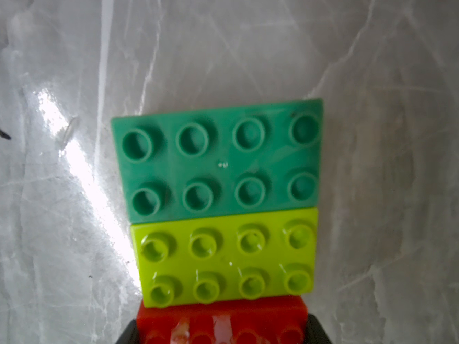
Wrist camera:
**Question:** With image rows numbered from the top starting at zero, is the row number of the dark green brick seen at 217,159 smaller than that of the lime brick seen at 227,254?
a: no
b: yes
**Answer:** b

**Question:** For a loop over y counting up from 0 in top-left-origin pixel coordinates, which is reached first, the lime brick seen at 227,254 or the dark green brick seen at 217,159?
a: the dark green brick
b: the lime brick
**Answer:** a

